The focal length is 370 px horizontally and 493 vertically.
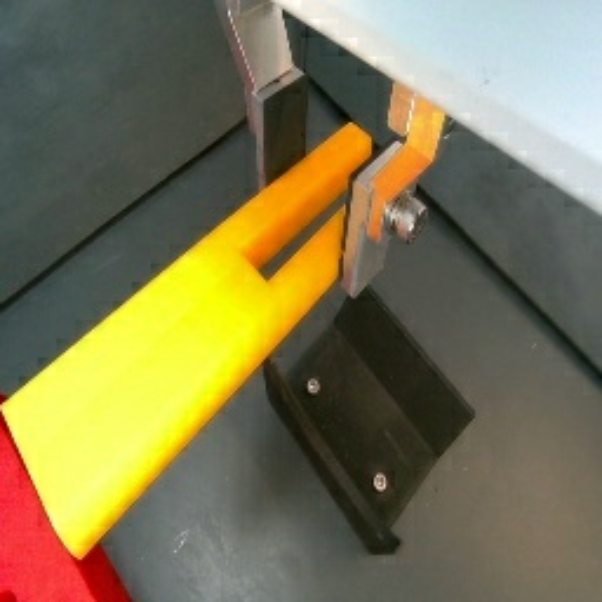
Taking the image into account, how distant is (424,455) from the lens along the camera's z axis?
28.9cm

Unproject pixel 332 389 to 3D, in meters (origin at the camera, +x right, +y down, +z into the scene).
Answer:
(0.032, 0.054, 0.307)

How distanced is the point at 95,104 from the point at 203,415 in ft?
1.088

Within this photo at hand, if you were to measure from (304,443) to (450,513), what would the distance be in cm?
12.1

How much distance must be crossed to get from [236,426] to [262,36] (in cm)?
23.4

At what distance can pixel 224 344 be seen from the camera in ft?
0.366

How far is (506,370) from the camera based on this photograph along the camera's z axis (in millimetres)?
322

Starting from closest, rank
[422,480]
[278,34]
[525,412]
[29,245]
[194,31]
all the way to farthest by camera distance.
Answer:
[278,34] → [422,480] → [525,412] → [29,245] → [194,31]

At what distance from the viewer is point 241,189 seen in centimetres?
39.2

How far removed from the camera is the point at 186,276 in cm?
11.9

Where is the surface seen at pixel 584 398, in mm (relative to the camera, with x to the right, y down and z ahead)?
(249, 61, 313)

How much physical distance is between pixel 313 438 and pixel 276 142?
0.156m

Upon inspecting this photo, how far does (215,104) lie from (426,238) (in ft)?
0.815

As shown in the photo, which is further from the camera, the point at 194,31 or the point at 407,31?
the point at 194,31

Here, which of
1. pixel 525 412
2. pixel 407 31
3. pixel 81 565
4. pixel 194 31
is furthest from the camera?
pixel 194 31

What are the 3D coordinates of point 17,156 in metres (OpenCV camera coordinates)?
(-0.245, -0.098, 0.323)

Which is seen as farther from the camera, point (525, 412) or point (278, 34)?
point (525, 412)

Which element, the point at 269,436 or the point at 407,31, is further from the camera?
the point at 269,436

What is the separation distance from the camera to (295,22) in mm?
425

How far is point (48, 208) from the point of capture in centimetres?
34.0

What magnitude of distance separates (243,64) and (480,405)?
0.286 meters

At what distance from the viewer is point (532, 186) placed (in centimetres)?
33.0

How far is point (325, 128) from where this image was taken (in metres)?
0.424
